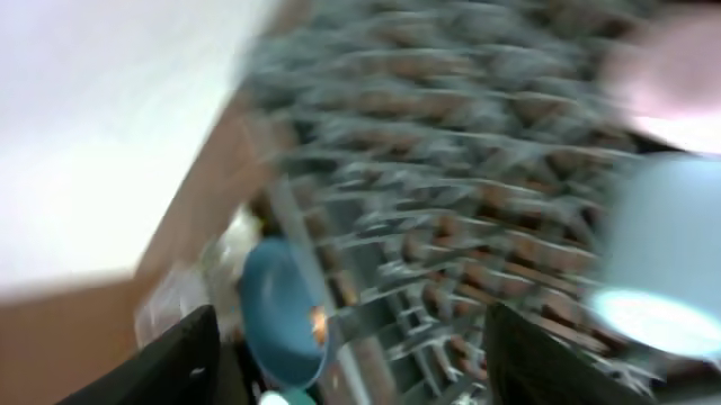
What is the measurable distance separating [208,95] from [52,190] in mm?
363

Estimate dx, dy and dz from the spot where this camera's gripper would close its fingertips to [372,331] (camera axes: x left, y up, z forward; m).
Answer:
(-0.016, -0.096, 0.270)

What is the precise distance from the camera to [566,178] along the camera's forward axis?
11.05 inches

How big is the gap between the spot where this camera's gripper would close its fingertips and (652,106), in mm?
187

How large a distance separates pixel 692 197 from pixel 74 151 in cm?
80.0

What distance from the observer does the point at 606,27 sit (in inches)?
10.14

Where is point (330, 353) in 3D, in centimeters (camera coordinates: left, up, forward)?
(3.2, -18.6, 44.2)

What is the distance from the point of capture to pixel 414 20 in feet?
1.195

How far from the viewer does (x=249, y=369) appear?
23.75 inches

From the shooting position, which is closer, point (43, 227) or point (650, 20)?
point (650, 20)

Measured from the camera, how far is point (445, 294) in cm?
36.1

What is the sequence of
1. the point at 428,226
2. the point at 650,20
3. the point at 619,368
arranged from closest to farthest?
the point at 650,20 → the point at 619,368 → the point at 428,226

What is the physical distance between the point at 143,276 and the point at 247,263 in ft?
2.257

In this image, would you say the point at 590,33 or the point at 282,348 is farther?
the point at 282,348

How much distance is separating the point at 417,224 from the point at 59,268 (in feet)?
3.333

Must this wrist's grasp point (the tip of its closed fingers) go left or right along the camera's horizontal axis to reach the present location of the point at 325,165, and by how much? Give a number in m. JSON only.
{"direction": "left", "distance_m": 0.039}

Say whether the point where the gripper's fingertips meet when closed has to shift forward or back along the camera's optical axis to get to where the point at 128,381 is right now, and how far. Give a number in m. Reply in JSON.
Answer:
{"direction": "back", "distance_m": 0.028}

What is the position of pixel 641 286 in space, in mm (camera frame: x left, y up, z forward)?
(-136, -41, 173)

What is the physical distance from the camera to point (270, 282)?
571mm

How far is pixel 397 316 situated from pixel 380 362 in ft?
0.190

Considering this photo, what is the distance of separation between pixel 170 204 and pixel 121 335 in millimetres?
476

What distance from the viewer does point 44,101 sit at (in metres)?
0.528

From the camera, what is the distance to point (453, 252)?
1.163 feet

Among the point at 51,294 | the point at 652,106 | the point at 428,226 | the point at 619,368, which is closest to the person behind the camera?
the point at 652,106

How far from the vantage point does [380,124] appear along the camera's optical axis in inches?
15.95

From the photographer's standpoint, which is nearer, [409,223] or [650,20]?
[650,20]

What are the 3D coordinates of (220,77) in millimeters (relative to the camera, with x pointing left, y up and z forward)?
(233, 211, 622)
